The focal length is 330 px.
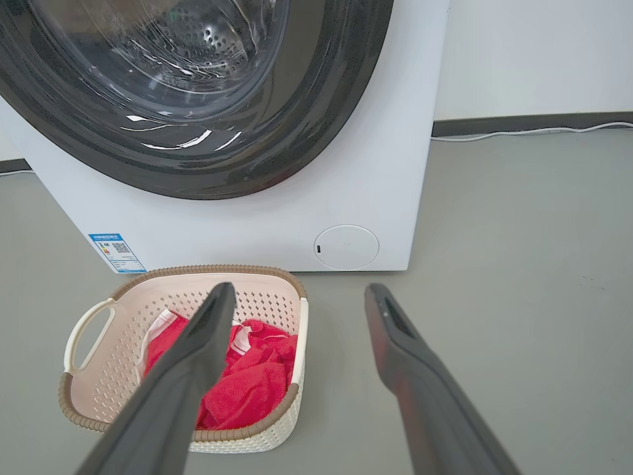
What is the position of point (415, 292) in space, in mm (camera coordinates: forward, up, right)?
(533, -89, 156)

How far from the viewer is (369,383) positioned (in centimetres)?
43.1

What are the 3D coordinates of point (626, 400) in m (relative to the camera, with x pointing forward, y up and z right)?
(0.373, -0.185, 0.353)

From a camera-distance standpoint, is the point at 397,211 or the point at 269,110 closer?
the point at 269,110

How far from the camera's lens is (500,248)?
580 mm

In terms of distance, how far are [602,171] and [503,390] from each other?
0.562 m

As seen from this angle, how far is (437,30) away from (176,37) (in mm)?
273

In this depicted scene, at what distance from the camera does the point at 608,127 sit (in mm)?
838

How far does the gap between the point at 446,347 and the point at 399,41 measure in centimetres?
37.2

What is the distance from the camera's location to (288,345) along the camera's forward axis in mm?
432

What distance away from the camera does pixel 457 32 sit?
0.758 metres

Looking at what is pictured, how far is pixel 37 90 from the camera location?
0.382m

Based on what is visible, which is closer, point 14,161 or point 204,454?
point 204,454

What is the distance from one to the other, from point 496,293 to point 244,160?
41.3 cm

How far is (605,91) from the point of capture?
80.9 centimetres

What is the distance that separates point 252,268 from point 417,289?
0.880 ft

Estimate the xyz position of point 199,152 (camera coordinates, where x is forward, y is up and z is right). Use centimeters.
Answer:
(40.5, 10.4, -14.4)

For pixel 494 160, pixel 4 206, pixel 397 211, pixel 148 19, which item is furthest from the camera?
pixel 4 206

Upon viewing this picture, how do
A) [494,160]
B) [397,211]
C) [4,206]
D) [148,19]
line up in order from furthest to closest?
[4,206], [494,160], [397,211], [148,19]

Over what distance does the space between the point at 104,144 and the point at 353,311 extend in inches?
16.61

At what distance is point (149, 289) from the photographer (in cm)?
46.9

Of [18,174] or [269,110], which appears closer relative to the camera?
[269,110]

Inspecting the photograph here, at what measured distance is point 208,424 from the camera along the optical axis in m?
0.394
